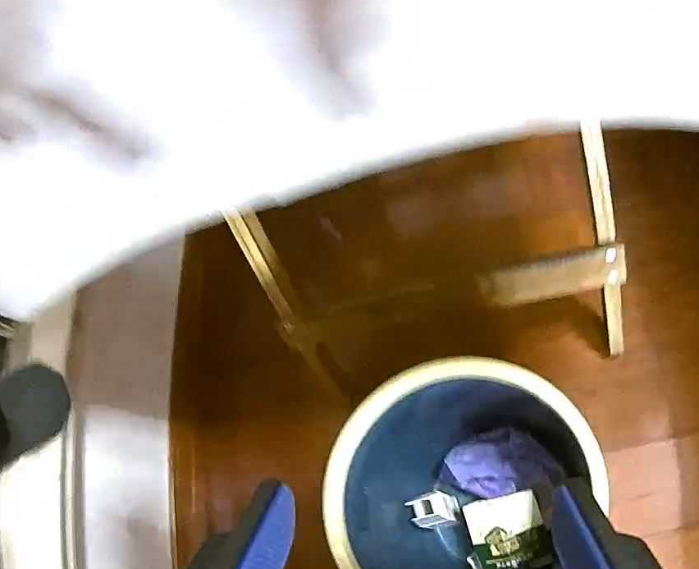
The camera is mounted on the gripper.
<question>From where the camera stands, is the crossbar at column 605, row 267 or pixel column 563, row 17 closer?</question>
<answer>pixel column 563, row 17</answer>
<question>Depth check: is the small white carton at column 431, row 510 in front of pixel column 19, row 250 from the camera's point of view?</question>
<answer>no</answer>
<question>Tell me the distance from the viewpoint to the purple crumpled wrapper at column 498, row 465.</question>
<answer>51.5 centimeters</answer>
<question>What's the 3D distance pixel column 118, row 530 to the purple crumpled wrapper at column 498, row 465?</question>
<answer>51.6 centimeters</answer>
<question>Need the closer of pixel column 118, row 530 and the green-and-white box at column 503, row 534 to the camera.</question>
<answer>the green-and-white box at column 503, row 534</answer>
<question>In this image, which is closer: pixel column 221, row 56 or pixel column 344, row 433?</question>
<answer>pixel column 221, row 56</answer>
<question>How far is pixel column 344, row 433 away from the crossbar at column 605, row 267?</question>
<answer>32.1 centimeters</answer>
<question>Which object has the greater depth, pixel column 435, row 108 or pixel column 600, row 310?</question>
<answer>pixel column 600, row 310</answer>
